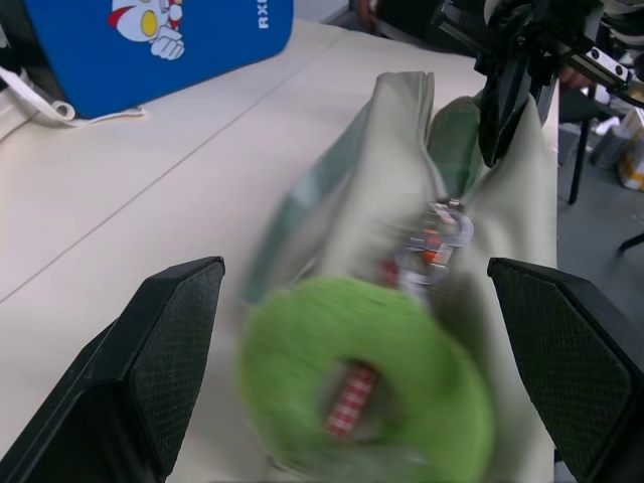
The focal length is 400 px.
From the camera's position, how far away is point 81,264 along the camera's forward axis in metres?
0.308

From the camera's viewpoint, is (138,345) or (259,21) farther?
(259,21)

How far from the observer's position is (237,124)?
1.566 ft

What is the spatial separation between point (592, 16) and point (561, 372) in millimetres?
225

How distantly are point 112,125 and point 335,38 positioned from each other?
1.507 feet

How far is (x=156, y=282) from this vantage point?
77mm

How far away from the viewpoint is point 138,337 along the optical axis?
0.062 meters

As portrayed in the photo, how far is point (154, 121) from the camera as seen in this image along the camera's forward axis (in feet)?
1.537

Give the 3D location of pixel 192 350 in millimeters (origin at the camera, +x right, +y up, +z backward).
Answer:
(-25, -21, -77)

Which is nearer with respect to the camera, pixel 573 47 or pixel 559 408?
pixel 559 408

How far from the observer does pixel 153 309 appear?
0.223ft

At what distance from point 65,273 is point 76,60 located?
0.813 feet

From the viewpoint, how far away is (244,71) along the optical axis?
58.5 centimetres

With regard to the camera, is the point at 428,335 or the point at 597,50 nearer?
the point at 428,335

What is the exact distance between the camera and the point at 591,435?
0.210 feet

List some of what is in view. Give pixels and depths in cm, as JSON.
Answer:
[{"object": "green plush keychain", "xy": [368, 387], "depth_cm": 11.0}]

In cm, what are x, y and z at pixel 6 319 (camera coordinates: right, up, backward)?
(-21.9, -5.3, -27.0)

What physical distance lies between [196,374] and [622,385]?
0.073 metres
